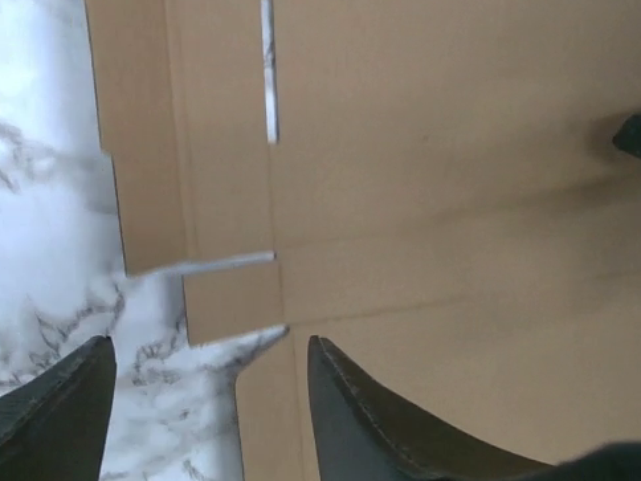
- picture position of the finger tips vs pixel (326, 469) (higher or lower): higher
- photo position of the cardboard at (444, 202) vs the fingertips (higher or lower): higher
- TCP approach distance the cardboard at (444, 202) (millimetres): 91
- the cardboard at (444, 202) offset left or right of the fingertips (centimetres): right by 9
